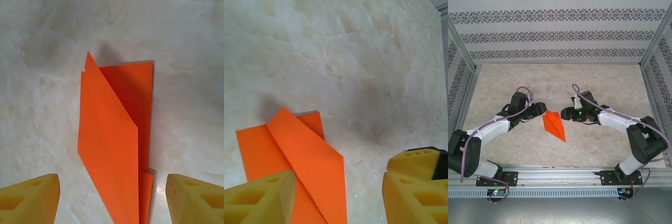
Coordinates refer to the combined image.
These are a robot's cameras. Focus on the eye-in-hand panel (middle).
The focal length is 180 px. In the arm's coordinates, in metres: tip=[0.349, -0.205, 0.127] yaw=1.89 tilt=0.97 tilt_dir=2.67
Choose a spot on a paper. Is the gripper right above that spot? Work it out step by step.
Paper: at (296, 156)
Going straight down, the gripper lands at: (252, 163)
Offset right in the image: about 0.038 m
Offset up in the image: about 0.005 m
Image right, in the arm's axes = (cos(yaw), sin(yaw)) = (cos(1.89), sin(1.89)) = (-0.314, 0.949)
Image up, in the arm's axes = (-sin(yaw), cos(yaw)) = (-0.949, -0.314)
Move = offset right * image right + offset up * image up = 0.038 * (-0.314, 0.949) + 0.005 * (-0.949, -0.314) = (-0.017, 0.034) m
Goal = tip + move = (0.349, -0.205) + (-0.017, 0.034) = (0.332, -0.171) m
Distance to move = sqrt((-0.017)^2 + 0.034^2) = 0.038 m
Lined up (within 0.02 m)? 0.038 >= 0.02, so no
